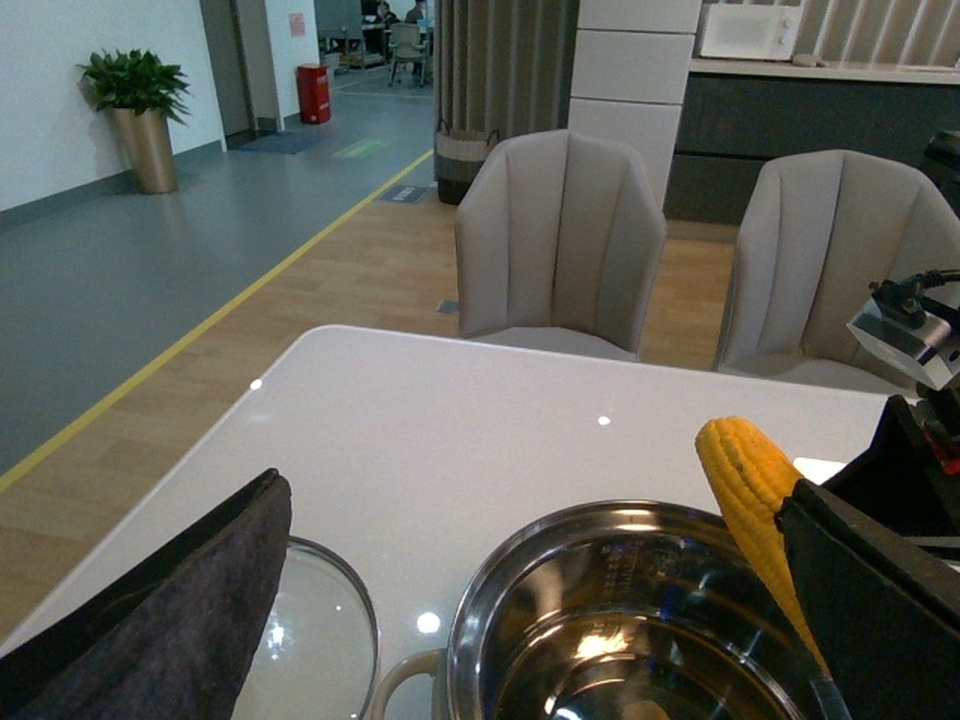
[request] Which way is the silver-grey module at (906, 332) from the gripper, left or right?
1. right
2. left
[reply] 1
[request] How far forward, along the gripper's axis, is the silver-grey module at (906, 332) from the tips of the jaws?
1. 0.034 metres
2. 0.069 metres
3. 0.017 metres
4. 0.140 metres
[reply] 4
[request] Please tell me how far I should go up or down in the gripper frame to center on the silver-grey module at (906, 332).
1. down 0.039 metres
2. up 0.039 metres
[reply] 1
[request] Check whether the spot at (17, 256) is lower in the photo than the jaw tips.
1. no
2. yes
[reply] 1
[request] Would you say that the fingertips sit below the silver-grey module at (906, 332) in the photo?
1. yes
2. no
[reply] 1
